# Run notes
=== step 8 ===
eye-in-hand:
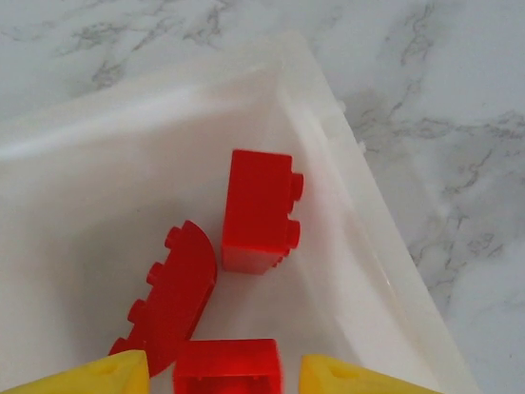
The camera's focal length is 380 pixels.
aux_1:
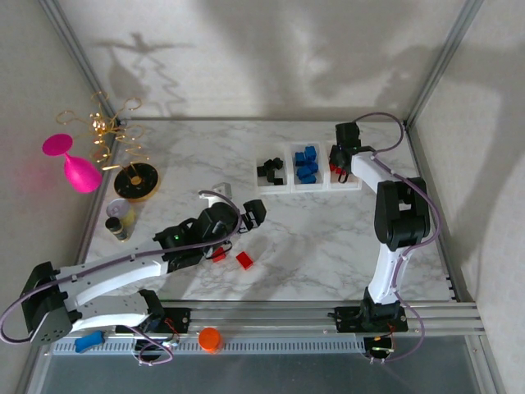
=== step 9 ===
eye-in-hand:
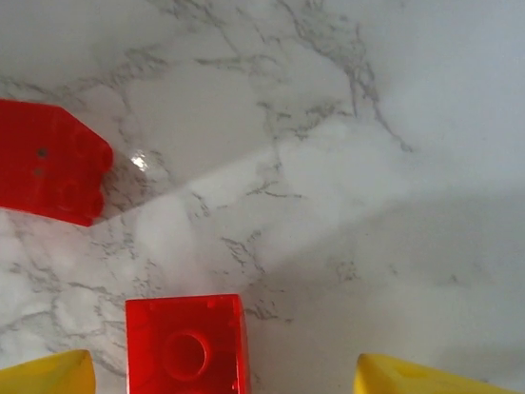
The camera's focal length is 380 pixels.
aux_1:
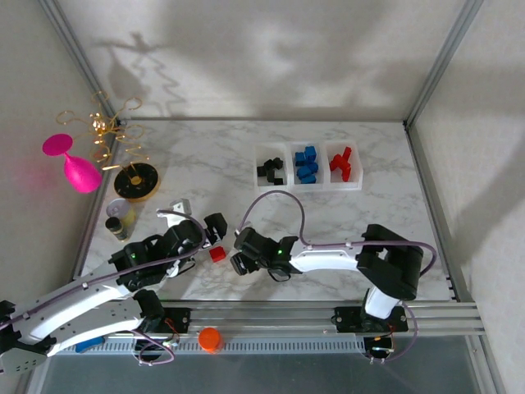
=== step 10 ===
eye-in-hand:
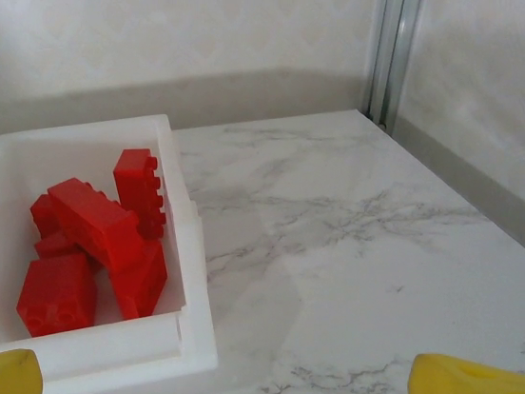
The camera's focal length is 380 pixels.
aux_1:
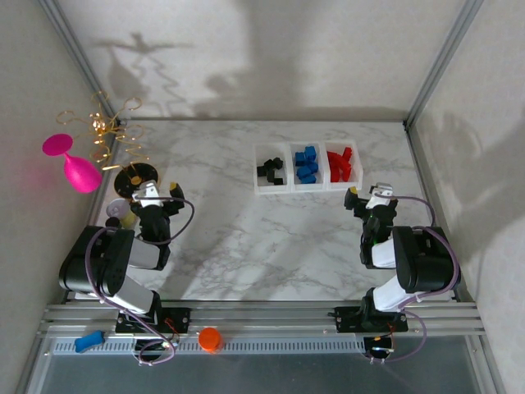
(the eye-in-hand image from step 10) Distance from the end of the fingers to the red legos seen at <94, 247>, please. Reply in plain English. Approximately 138 millimeters.
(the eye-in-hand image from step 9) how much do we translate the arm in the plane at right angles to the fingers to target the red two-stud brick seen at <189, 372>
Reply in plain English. Just 10 millimeters left and 6 millimeters down.
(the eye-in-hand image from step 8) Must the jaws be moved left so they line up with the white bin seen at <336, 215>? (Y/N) N
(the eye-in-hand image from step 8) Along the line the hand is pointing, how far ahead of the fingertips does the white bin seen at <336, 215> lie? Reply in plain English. 32 millimeters.
